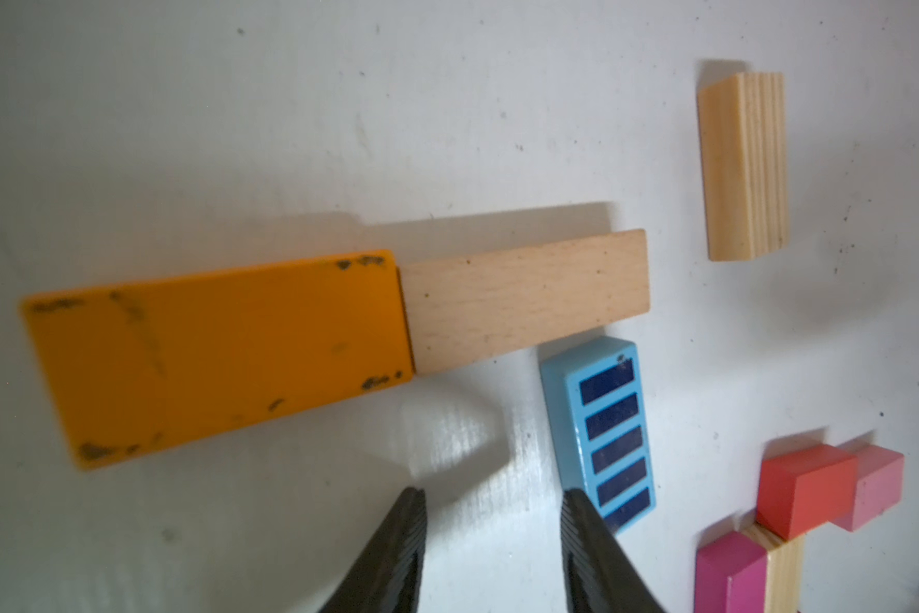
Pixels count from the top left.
How far is the orange block at pixel (215, 356) displaced sideways from the gripper fingers? [inches] Format: JSON Use signs: + is right. -> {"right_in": -2.1}
Could you work out how far sideways the hand must move to line up with the plain wood block at pixel (527, 299)? [inches] Format: JSON Use signs: + is right. -> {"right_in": 0.3}
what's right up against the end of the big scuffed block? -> a plain wooden block is touching the end of it.
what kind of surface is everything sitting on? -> a pale, slightly marked flat surface
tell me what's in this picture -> several painted and plain wood blocks are spread over a pale surface, with two dark gripper fingertips at the bottom edge.
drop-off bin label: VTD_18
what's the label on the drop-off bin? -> the drop-off bin label is VTD_18.
